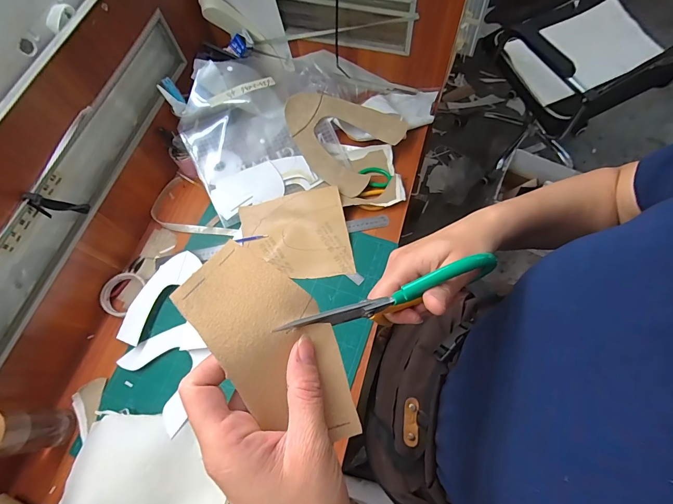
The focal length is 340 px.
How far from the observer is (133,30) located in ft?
2.135

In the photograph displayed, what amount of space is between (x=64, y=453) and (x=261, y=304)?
728 mm

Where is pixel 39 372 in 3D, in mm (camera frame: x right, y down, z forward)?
(-540, 219, 627)

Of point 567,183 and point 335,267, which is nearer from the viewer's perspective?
point 567,183

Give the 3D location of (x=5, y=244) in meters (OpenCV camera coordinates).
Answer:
(-0.510, -0.011, 0.532)

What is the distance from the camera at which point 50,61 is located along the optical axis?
1.729ft

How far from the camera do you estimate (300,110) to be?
777 millimetres

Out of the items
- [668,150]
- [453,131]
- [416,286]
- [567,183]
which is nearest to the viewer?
[416,286]

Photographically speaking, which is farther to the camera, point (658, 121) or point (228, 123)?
point (658, 121)

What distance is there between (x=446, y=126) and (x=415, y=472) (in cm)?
167.4

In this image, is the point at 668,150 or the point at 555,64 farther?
the point at 555,64

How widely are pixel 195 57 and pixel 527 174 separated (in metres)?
1.295

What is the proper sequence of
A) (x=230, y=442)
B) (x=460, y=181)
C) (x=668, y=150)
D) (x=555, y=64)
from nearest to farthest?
(x=230, y=442)
(x=668, y=150)
(x=555, y=64)
(x=460, y=181)

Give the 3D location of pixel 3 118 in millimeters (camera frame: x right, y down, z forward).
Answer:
(-485, -194, 501)

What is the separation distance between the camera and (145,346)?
0.690 m

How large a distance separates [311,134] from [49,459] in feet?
2.720

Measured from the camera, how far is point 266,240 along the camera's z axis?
74.7 cm

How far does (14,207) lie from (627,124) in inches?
87.97

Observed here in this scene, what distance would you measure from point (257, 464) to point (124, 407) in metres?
0.622

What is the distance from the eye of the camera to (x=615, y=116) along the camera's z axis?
162.0 centimetres

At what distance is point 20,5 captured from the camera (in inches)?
19.73

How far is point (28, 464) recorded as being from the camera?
640 mm

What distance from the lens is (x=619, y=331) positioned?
207mm
